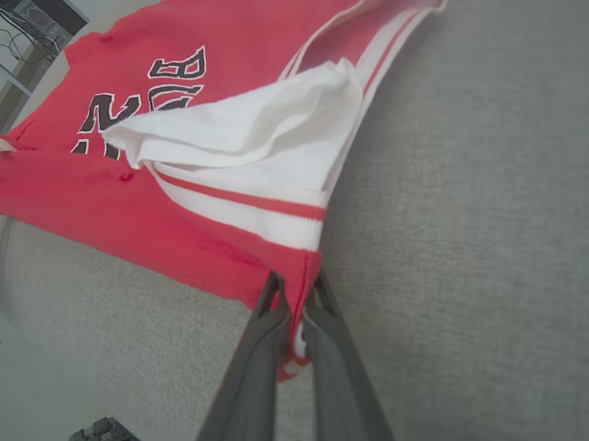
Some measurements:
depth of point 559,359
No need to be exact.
78 millimetres

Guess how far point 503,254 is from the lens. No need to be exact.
91 millimetres

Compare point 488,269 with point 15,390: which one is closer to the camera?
point 488,269

